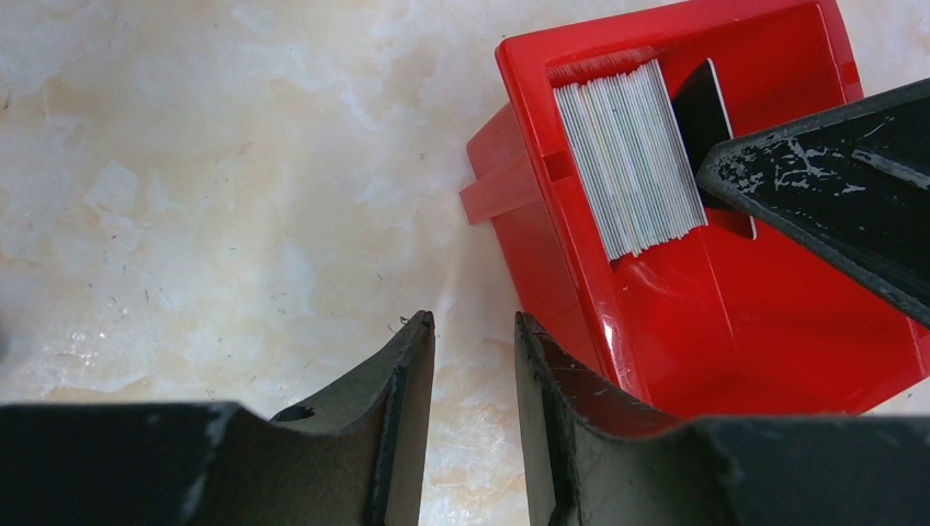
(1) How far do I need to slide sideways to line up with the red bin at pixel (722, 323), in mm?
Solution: 119 millimetres to the right
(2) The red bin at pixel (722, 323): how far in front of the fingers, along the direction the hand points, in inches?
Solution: 1.6 inches
